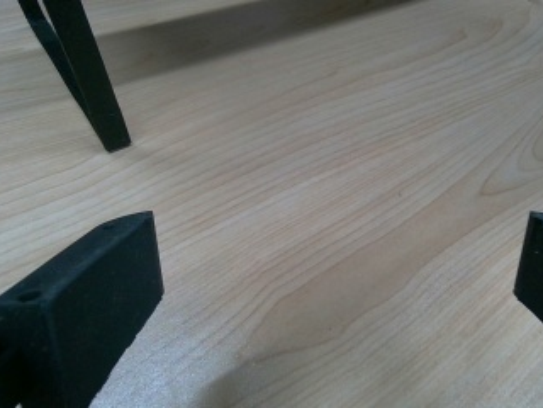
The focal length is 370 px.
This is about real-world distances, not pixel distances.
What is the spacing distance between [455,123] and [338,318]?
0.416 feet

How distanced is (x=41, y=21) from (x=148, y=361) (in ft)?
0.870

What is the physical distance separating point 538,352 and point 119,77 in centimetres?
23.2

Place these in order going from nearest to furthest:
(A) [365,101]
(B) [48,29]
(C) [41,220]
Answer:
(C) [41,220] → (A) [365,101] → (B) [48,29]

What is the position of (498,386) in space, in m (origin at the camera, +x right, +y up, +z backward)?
(0.062, -0.050, -0.095)

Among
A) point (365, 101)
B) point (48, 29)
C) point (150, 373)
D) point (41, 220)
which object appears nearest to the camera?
point (150, 373)

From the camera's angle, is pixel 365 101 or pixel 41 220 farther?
pixel 365 101

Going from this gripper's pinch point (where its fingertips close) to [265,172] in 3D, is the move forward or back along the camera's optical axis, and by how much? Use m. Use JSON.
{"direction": "forward", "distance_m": 0.045}

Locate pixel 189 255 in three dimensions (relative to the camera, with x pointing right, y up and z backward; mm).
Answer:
(-28, -18, -129)

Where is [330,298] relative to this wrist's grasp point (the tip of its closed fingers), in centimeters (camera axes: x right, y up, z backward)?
(0.0, -2.2, -0.4)

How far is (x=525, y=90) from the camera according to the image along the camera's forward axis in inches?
7.94

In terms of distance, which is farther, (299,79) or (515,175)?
(299,79)

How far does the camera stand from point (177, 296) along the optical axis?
118 mm

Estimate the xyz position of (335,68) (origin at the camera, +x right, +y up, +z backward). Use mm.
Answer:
(39, 83, -223)

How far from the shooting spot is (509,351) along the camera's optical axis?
10.1cm

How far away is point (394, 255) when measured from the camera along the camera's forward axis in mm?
126

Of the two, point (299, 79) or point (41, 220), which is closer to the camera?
point (41, 220)

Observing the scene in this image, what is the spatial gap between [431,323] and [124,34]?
0.853 ft

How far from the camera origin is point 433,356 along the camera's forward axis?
10.2 centimetres

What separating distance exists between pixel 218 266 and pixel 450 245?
0.271ft

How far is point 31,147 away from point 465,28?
0.951ft

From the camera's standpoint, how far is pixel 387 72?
0.219 m

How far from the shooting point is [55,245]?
13.4 cm

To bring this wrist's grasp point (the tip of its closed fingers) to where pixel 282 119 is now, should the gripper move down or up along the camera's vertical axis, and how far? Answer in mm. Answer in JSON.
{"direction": "up", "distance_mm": 50}

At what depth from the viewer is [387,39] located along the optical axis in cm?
25.1

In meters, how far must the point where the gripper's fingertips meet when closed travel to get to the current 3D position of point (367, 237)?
0.026

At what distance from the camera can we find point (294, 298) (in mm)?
116
